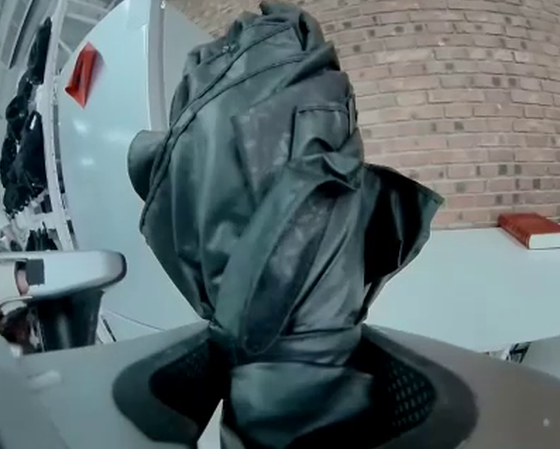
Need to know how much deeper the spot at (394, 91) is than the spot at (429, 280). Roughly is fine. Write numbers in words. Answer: two hundred twenty-nine millimetres
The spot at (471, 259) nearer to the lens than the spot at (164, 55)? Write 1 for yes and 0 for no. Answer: 0
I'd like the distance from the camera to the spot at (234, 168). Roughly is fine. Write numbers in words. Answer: eighty-four millimetres
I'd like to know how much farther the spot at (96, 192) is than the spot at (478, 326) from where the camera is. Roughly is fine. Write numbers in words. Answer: one hundred ninety-six millimetres
